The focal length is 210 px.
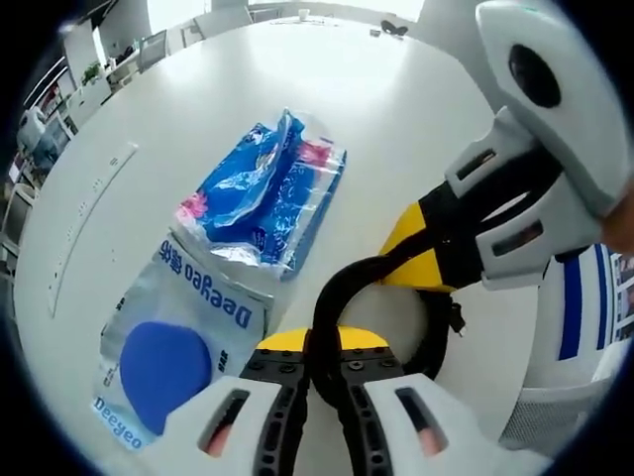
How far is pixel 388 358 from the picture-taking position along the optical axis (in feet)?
0.230

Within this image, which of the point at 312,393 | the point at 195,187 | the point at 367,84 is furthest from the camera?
the point at 367,84

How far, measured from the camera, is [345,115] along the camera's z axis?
0.228m

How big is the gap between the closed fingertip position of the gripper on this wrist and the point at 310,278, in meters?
0.029

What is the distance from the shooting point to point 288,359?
7.2 cm

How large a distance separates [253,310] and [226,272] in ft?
0.089

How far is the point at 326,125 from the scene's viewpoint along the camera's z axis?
0.704 ft

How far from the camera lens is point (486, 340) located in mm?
130

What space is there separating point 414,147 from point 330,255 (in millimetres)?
172

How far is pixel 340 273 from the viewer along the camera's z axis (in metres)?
0.129

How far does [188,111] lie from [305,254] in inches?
10.98

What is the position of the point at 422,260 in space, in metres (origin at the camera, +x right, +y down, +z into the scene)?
(0.053, 0.013, 0.102)

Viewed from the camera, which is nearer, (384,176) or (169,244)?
(169,244)

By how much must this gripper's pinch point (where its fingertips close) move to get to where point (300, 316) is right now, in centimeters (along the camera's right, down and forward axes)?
(-1.3, 0.3, 0.7)

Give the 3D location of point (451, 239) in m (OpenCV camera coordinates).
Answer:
(0.065, 0.002, 0.092)

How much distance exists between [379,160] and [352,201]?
0.064 m

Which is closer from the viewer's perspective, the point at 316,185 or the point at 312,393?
the point at 312,393

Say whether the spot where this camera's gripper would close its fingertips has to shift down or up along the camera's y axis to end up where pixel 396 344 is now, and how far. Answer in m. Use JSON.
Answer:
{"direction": "down", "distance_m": 0.026}

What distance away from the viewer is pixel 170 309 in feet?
0.368

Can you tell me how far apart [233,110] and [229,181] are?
0.137 metres

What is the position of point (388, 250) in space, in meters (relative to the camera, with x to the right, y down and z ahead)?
(0.042, 0.009, 0.129)

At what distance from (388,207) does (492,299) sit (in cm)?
14.2

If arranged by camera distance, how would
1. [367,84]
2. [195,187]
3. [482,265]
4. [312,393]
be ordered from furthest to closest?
[367,84], [195,187], [312,393], [482,265]

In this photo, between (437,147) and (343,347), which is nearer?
(343,347)

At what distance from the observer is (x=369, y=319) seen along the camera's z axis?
13.4cm

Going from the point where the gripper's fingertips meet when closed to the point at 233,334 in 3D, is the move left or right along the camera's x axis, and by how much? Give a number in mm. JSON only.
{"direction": "left", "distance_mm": 54}

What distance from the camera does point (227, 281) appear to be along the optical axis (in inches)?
4.32
